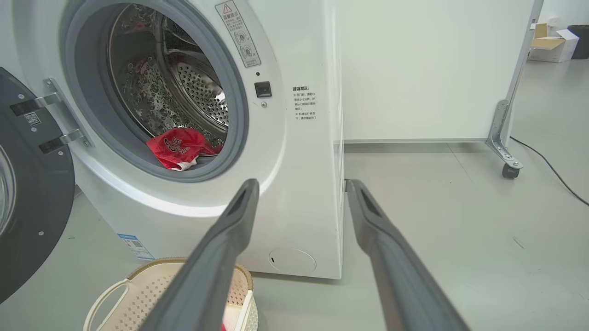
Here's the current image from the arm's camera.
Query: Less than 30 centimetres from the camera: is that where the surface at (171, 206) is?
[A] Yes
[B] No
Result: [B] No
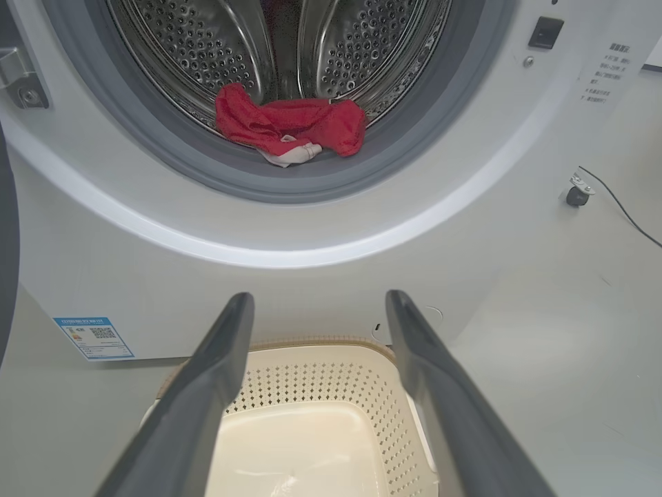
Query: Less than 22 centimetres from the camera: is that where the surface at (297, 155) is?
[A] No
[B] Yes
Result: [A] No
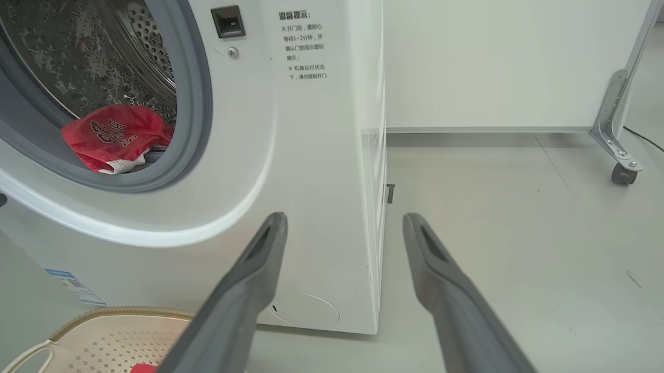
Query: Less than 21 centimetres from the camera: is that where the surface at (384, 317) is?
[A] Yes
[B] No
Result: [B] No
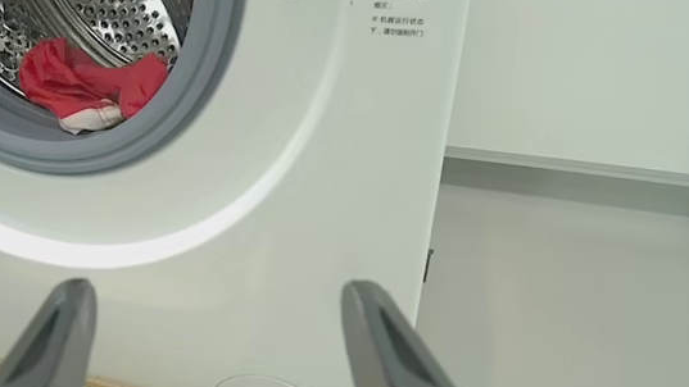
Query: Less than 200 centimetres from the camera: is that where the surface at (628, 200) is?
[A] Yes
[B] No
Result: [A] Yes
